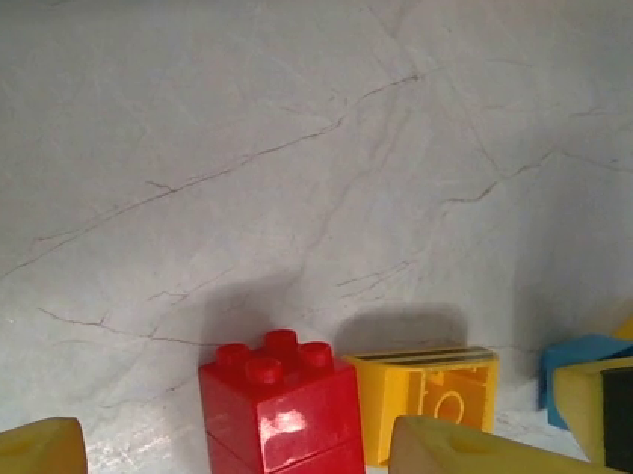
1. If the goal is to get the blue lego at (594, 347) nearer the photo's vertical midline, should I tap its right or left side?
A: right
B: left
A
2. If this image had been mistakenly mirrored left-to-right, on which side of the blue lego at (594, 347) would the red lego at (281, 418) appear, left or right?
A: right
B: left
A
